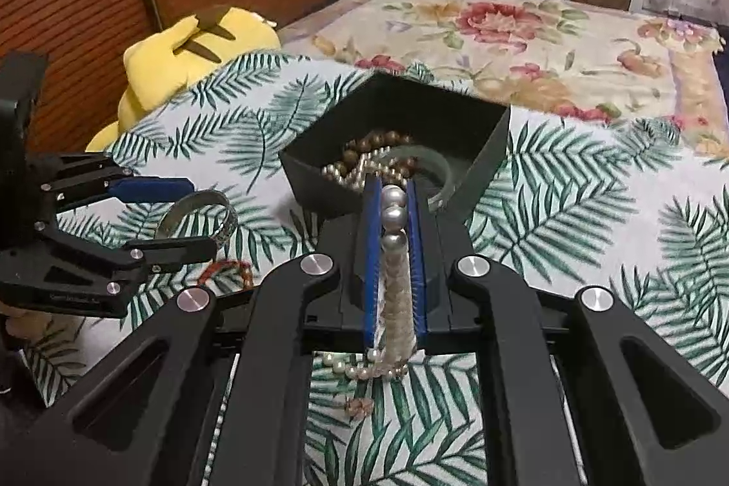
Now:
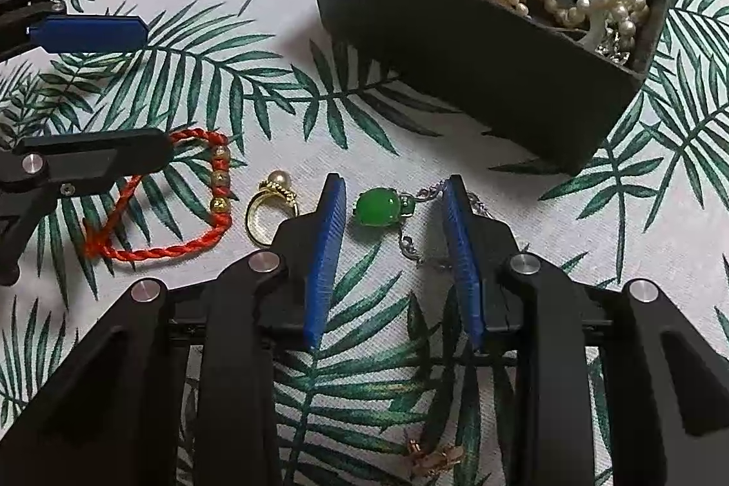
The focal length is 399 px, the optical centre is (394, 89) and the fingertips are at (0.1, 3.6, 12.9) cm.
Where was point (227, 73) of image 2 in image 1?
[245, 229]
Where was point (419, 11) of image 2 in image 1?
[340, 198]
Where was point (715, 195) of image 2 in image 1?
[535, 272]
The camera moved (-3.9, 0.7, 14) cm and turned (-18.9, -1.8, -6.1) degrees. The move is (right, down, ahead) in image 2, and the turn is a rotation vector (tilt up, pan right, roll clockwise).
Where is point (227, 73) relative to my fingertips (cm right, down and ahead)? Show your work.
Same point in image 1: (245, 229)
Lens distortion: too large to triangulate
Estimated depth ≈ 16.8 cm
Right of the camera ≈ -7.5 cm
Down from the camera ≈ -0.7 cm
Offset = (right, down, depth) - fingertips = (-7.5, -0.7, 16.8) - (0.1, 3.6, 12.9) = (-7.6, -4.3, 3.9) cm
Would closing now pinch that exact spot? no
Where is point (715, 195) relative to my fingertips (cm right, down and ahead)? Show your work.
Same point in image 1: (535, 272)
Lens distortion: too large to triangulate
Estimated depth ≈ 12.0 cm
Right of the camera ≈ 13.3 cm
Down from the camera ≈ 4.4 cm
Offset = (right, down, depth) - fingertips = (13.3, 4.4, 12.0) - (0.1, 3.6, 12.9) = (13.2, 0.8, -0.9) cm
Would closing now pinch that exact spot? no
